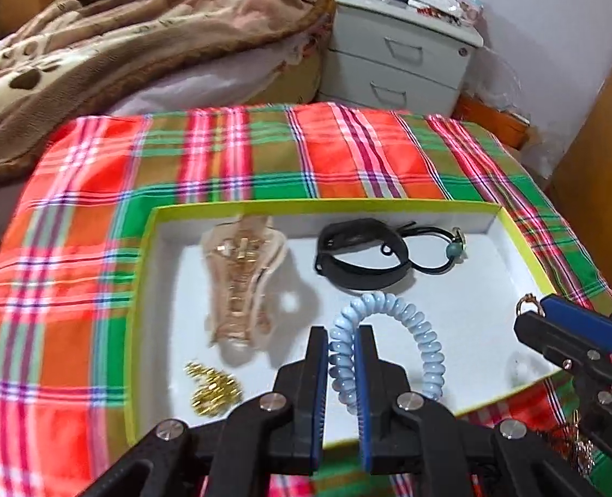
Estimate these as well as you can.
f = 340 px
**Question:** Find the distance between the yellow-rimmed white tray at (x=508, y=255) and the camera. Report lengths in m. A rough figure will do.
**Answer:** The depth is 0.25 m.

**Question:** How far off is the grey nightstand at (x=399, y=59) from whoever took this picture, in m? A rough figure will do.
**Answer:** Somewhere near 0.77 m.

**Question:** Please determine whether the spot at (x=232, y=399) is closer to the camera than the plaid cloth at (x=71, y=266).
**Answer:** yes

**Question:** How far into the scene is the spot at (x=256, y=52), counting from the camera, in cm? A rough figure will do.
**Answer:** It's roughly 57 cm from the lens.

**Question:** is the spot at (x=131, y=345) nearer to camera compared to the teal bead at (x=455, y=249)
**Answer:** yes

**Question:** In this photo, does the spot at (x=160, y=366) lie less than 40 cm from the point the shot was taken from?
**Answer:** yes

